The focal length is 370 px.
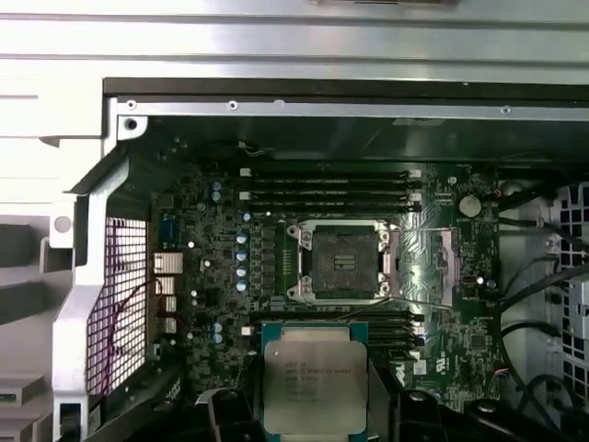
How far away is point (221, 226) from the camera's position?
327mm

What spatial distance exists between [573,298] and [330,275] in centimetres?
18.3

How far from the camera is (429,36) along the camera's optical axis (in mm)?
358

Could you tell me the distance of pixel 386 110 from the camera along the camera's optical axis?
181mm

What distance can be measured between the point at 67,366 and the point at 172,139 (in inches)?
5.99

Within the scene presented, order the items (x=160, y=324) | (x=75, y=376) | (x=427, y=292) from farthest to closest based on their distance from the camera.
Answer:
(x=427, y=292) > (x=160, y=324) > (x=75, y=376)

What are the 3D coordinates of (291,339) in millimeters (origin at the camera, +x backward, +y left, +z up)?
(-153, 1, -47)

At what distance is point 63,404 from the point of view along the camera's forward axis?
0.567ft

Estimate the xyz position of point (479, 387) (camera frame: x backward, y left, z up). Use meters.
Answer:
(-0.328, -0.170, -0.147)

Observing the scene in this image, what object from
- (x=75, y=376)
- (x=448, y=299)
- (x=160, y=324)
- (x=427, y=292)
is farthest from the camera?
(x=427, y=292)

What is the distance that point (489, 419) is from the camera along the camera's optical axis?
0.334ft

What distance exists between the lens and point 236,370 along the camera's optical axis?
1.058 ft

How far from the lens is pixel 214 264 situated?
1.068ft

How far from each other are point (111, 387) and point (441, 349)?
268 mm

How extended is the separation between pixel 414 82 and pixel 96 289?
0.633 ft

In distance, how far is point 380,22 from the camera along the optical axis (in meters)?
0.36

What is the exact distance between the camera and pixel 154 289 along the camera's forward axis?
0.975 feet

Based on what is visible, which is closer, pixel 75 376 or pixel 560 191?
pixel 75 376

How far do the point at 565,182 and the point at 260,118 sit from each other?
30.7 cm

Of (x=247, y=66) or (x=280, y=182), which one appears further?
(x=247, y=66)

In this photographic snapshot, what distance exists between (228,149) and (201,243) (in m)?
0.09

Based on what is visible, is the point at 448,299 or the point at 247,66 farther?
the point at 247,66

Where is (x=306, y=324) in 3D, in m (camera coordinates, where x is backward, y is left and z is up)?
(-0.162, -0.006, -0.044)
